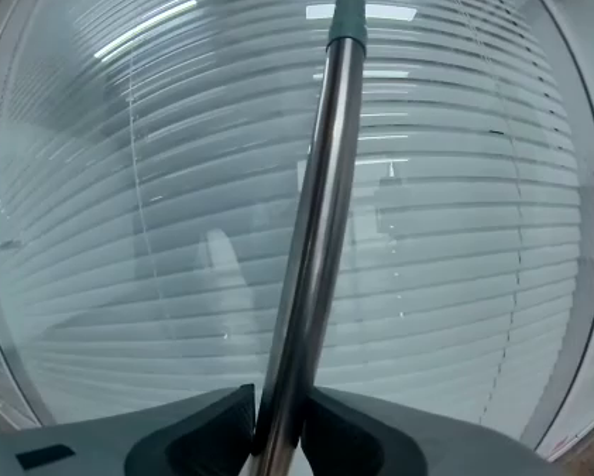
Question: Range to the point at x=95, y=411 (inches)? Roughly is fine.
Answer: That's 8 in.

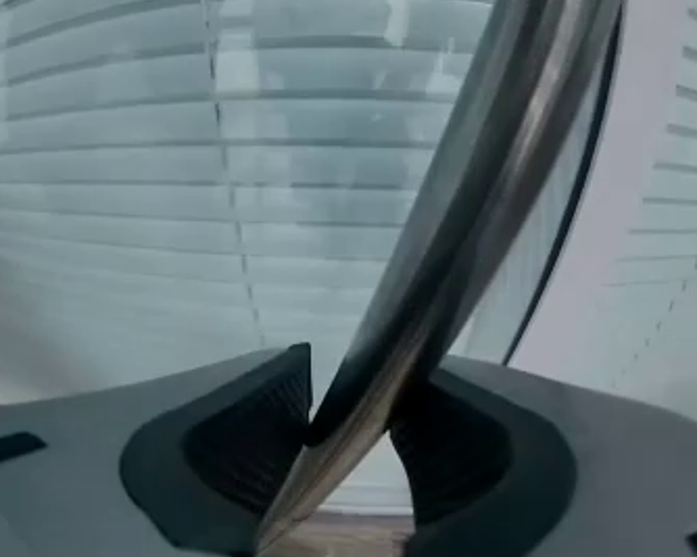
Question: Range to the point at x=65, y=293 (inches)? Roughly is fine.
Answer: That's 10 in.

